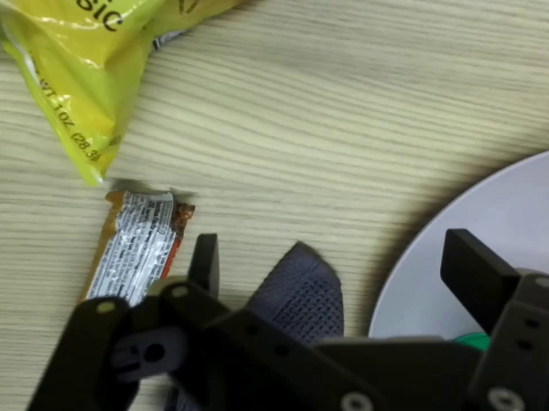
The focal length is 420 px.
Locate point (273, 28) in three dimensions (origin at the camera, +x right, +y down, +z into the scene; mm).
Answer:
(-1, -91, 215)

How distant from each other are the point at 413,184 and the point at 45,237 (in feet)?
0.72

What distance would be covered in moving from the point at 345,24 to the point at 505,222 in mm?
160

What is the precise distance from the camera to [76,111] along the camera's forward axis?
16.8 centimetres

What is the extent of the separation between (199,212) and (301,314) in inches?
3.63

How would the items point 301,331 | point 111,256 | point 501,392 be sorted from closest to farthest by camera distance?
point 501,392
point 111,256
point 301,331

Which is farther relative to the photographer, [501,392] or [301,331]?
[301,331]

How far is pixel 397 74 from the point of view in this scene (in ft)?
0.76

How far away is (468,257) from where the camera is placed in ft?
0.47

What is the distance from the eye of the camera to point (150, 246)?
0.708 feet

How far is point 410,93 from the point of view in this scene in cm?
23.7

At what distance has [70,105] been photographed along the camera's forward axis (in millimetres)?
167

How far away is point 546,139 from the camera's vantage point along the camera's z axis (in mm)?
259

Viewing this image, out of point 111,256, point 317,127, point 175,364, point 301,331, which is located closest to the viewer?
point 175,364

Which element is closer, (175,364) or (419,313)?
(175,364)

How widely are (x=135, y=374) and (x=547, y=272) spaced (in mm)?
287

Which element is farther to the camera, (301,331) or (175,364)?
(301,331)

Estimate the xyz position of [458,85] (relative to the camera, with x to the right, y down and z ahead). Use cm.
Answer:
(10.2, -6.7, 23.9)

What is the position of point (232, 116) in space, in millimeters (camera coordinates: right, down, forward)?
(-23, -49, 228)

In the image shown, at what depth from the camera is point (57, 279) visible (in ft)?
0.81

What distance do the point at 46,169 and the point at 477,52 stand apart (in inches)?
9.56

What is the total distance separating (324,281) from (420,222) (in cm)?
7.0

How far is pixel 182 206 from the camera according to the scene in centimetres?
23.1
